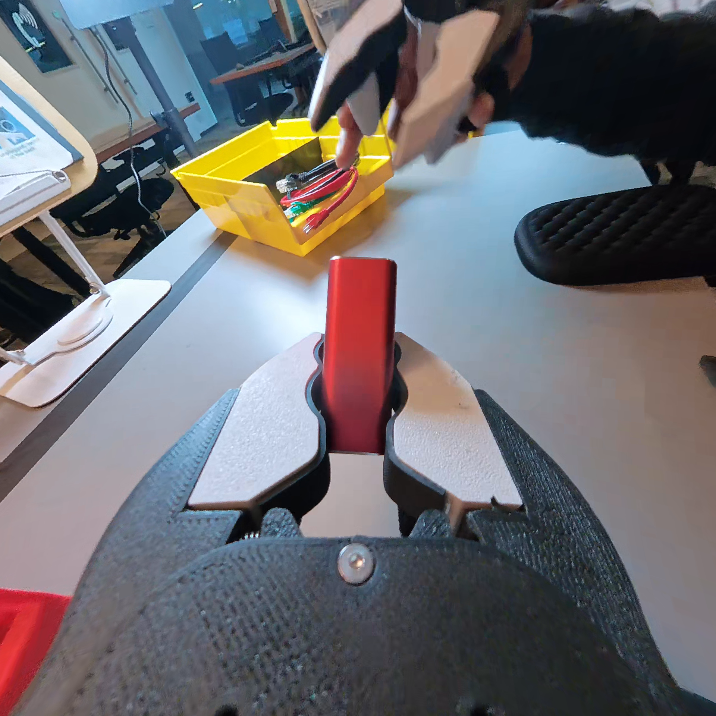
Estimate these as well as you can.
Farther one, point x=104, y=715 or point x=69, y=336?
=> point x=69, y=336
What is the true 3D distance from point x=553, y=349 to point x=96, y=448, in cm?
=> around 41.7 cm
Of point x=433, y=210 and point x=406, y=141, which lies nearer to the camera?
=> point x=406, y=141
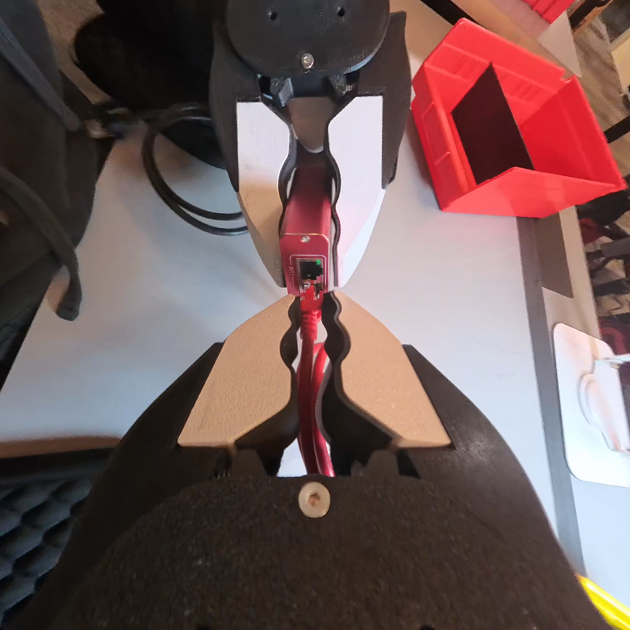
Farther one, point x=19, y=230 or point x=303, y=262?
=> point x=19, y=230
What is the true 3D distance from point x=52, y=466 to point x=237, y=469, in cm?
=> around 18.9 cm
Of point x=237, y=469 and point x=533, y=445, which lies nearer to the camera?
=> point x=237, y=469
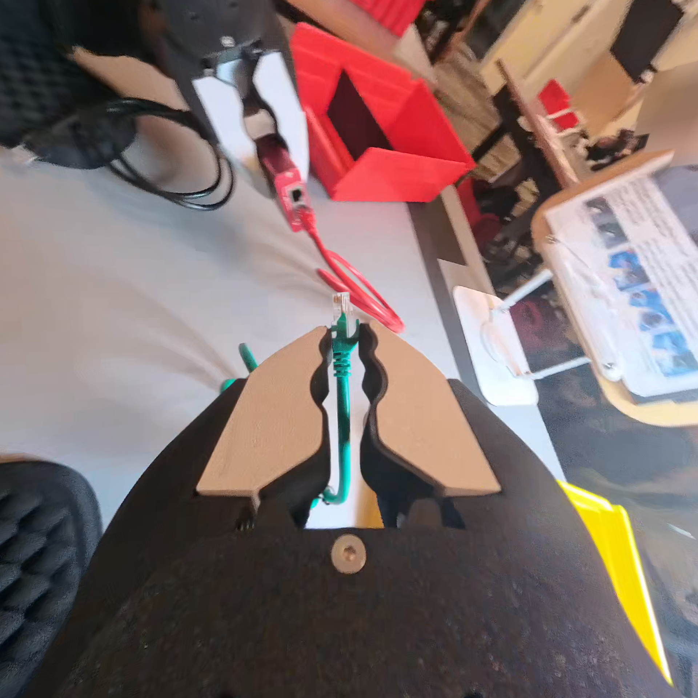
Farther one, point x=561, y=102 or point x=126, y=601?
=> point x=561, y=102
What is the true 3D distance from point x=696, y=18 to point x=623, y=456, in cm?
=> around 478.1 cm
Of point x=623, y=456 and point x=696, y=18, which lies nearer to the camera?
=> point x=623, y=456
